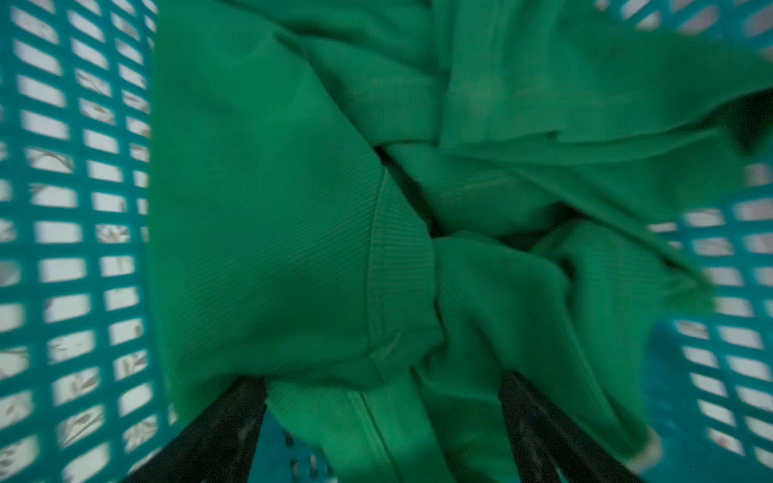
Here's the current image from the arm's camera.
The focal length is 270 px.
Question: Tell me whether the green cloth at pixel (417, 166) needs to go down or up in the image to reach the teal basket at pixel (704, 366).
(a) up (b) down
Answer: b

Question: which direction should the gripper slide sideways so it gets closer to the teal basket at pixel (704, 366)?
(a) right (b) left
Answer: a

Question: Which lateral direction should the end effector move to get clear of the green cloth at pixel (417, 166)?
(a) right (b) left
Answer: b

